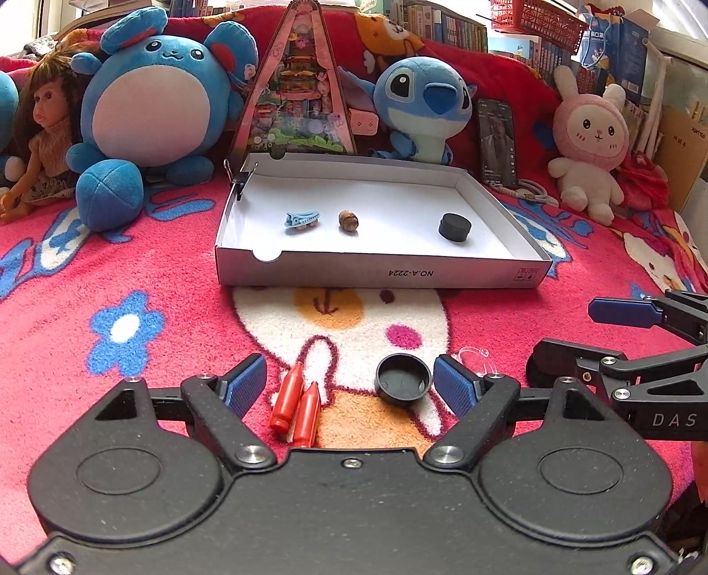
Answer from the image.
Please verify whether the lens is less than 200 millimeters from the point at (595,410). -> Yes.
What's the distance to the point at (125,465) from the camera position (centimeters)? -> 4.6 centimeters.
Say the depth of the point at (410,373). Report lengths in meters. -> 0.198 meters.
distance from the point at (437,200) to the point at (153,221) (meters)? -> 0.342 meters.
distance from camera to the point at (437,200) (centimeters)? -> 41.6 centimeters.
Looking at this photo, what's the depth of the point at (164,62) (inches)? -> 10.7 inches.
